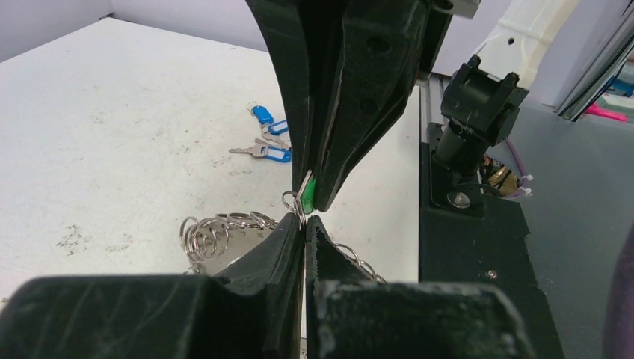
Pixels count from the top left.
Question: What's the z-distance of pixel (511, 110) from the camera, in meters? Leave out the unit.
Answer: 0.36

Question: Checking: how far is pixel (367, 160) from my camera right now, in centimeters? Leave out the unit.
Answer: 47

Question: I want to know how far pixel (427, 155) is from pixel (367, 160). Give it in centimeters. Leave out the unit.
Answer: 10

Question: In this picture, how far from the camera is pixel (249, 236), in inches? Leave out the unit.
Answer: 13

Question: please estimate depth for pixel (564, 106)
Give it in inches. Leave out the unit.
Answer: 25

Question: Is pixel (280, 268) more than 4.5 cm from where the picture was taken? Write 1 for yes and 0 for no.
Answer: 1

